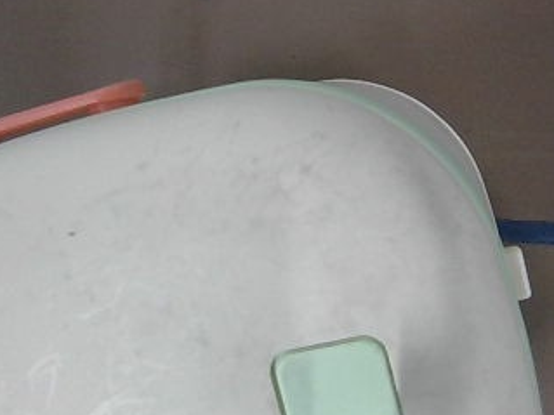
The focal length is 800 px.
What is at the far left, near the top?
A long salmon-pink strip
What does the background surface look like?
Plain and dark greyish brown
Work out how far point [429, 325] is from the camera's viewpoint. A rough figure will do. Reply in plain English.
Roughly 17 cm.
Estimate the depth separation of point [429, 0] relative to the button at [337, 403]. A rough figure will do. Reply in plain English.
16 cm, approximately.
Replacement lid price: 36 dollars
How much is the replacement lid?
The replacement lid costs 36 dollars.
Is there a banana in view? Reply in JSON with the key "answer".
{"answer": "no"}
